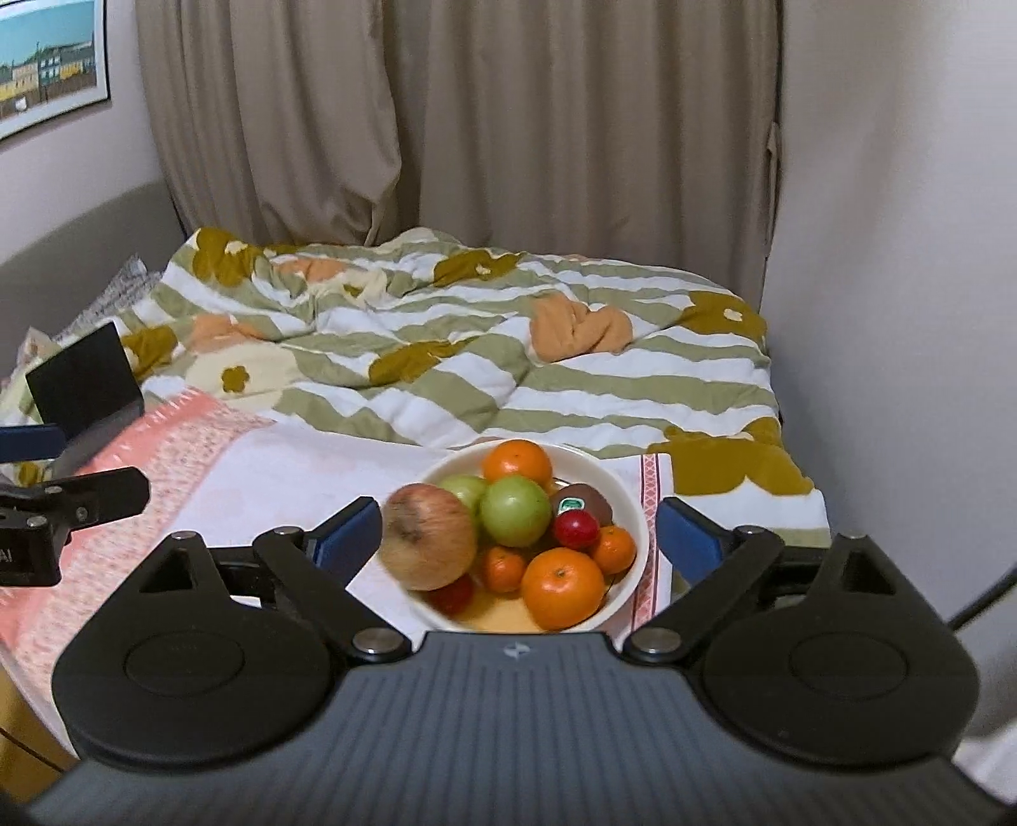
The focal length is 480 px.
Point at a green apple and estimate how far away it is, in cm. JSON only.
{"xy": [517, 506], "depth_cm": 33.3}
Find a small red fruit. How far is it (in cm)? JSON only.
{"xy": [577, 528], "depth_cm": 32.5}
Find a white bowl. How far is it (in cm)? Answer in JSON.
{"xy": [573, 466], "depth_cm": 42.2}
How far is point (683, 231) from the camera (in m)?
1.39
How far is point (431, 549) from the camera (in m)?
0.28
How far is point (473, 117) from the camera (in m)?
1.26
